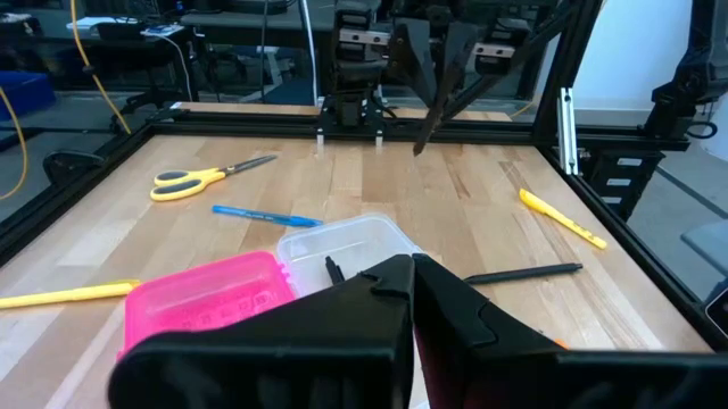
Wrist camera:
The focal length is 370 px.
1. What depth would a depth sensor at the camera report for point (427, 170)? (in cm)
59.6 centimeters.
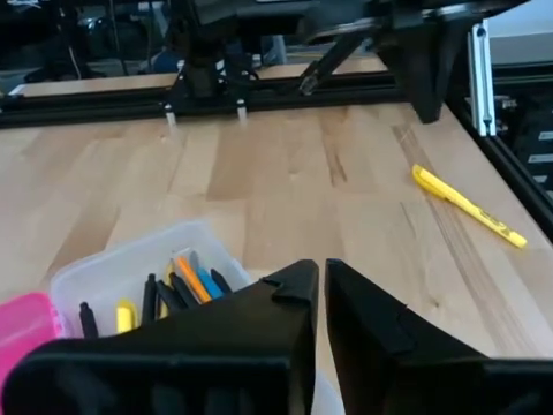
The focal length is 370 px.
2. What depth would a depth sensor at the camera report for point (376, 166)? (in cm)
44.5 centimeters.
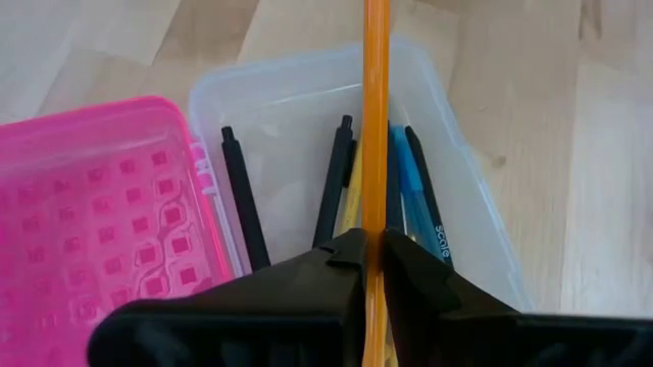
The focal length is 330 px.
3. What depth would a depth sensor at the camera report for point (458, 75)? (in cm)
23.0 centimeters.
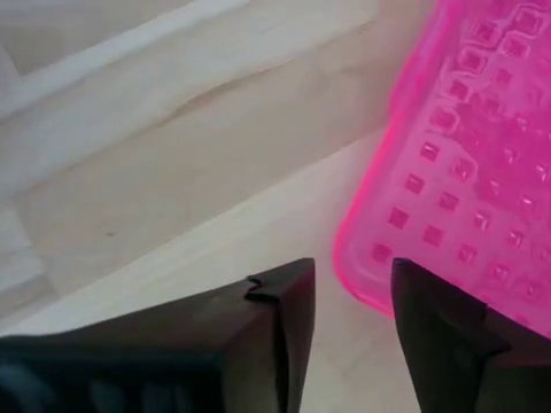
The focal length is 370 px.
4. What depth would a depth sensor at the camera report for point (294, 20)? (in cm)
17.5 centimeters.
